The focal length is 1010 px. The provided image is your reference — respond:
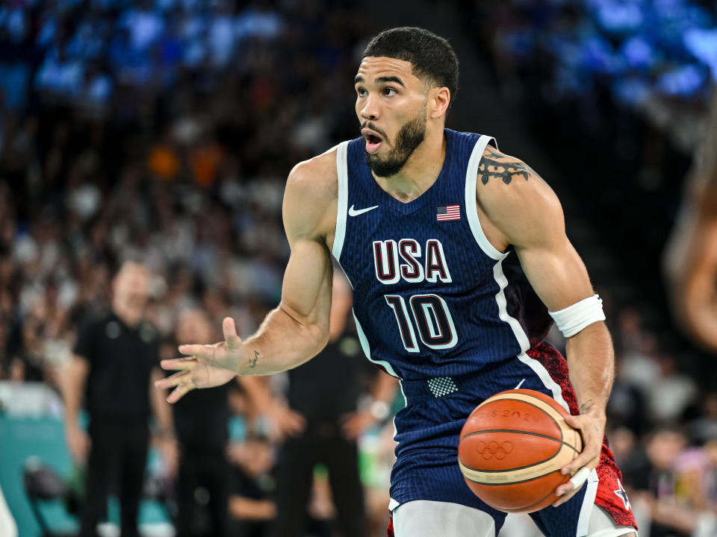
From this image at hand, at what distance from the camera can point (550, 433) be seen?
3.55 meters

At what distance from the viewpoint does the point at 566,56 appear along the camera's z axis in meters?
18.6

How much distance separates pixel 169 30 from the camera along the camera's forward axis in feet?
51.7

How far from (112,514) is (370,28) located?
11.0 meters

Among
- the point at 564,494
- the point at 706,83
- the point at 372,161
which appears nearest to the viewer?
the point at 564,494

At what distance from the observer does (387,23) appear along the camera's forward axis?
18781 millimetres

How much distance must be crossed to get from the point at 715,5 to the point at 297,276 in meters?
15.9

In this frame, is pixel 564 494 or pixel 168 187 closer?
pixel 564 494

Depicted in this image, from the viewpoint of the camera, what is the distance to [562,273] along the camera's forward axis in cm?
395

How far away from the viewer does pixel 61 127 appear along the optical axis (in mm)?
14555

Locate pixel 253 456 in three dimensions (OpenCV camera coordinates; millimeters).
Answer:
(-998, 1793, 9625)

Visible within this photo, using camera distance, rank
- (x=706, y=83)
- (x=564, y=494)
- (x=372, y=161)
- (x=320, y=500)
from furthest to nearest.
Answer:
(x=706, y=83) > (x=320, y=500) > (x=372, y=161) > (x=564, y=494)

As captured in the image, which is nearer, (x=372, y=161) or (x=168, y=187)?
(x=372, y=161)

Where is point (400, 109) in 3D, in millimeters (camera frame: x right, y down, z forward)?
(174, -658, 4180)

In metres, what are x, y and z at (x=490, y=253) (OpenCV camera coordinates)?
(0.53, -0.06, 4.08)

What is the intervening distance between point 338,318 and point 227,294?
4771 mm

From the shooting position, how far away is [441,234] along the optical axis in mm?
4125

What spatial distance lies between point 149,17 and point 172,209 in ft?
11.5

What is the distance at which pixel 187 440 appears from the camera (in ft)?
30.8

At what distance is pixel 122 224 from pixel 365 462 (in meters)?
5.32

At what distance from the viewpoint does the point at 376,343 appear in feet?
14.3

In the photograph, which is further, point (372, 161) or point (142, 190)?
point (142, 190)

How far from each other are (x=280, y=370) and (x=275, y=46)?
42.7 ft
